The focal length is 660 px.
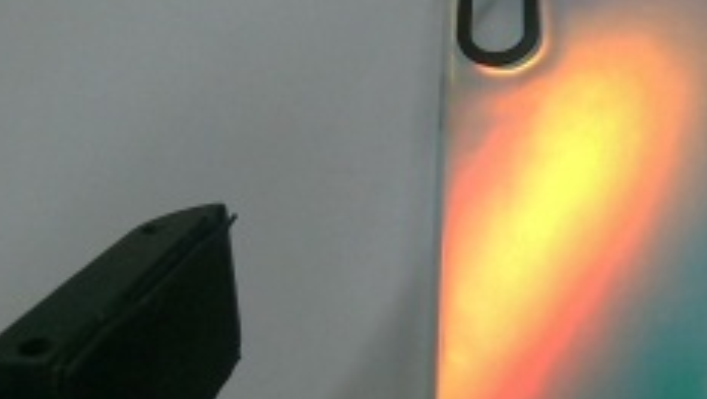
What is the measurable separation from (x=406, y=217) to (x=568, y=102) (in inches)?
1.87

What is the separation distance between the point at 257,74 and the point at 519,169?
0.073 meters

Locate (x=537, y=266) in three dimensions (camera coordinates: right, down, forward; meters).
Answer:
(0.040, 0.014, 0.138)

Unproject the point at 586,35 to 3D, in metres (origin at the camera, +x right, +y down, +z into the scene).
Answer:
(0.058, -0.041, 0.158)

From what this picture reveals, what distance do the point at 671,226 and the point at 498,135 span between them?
0.044 meters

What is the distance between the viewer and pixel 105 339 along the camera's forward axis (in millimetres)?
68

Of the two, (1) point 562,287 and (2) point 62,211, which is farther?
(2) point 62,211

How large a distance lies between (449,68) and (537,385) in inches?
3.15

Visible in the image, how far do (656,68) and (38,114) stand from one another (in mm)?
159

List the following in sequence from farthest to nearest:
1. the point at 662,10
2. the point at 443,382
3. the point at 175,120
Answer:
1. the point at 175,120
2. the point at 662,10
3. the point at 443,382

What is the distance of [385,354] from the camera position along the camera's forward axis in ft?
0.455

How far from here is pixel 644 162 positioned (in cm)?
14.1

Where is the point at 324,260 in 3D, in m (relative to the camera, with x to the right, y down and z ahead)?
(-0.006, 0.014, 0.151)

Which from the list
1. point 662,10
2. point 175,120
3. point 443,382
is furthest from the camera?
point 175,120

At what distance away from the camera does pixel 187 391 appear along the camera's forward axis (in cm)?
8.3

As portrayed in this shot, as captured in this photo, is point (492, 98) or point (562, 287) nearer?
point (562, 287)

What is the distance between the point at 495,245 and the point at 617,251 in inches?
1.03

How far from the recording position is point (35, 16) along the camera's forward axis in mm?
205

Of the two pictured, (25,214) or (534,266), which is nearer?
(534,266)

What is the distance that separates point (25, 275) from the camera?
168 millimetres

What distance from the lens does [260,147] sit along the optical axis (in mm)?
168

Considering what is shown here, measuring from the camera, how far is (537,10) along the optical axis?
16.4cm

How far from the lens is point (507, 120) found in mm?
154
